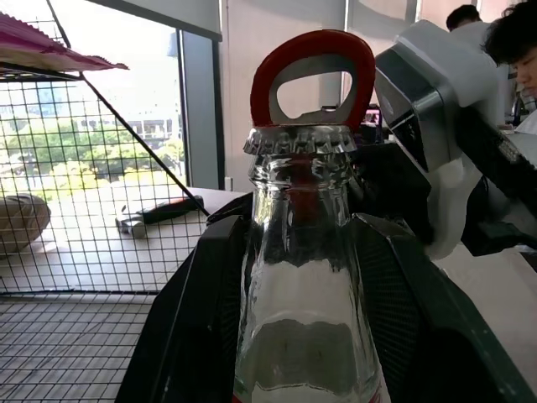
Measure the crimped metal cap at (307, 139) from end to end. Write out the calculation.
True span ≈ 2.9 cm
Endpoints: (246, 140), (352, 139)
Apparent span = √((352 - 246)² + (140 - 139)²) = 106 px
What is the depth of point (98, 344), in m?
0.257
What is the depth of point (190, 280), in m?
0.066
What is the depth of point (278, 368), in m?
0.092
